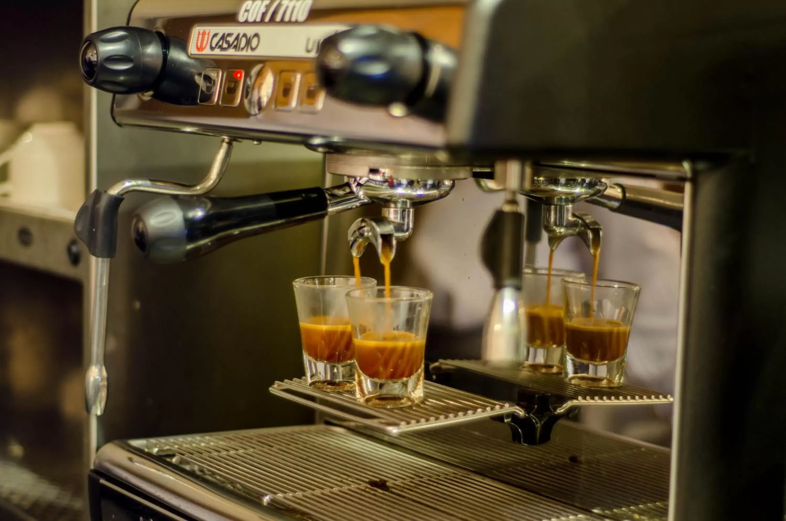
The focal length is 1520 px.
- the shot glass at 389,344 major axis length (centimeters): 7.1
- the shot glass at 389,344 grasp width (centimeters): 4.3
